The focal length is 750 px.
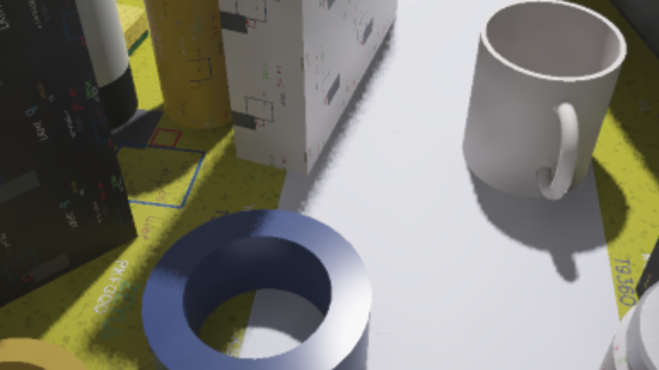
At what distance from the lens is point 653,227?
48.2 centimetres

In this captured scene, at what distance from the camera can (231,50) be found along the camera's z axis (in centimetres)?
46.0

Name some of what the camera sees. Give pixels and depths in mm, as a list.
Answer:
- mug (535, 103): 444 mm

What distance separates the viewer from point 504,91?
452 mm

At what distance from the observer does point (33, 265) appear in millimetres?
438

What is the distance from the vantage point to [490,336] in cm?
42.5

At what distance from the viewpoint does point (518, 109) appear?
0.454 metres

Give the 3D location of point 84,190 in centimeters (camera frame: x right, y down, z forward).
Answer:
(-13.7, 0.3, 42.8)

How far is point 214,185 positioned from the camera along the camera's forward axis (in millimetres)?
511

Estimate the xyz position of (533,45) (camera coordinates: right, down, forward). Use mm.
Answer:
(143, -98, 514)

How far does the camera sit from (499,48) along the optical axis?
508 millimetres
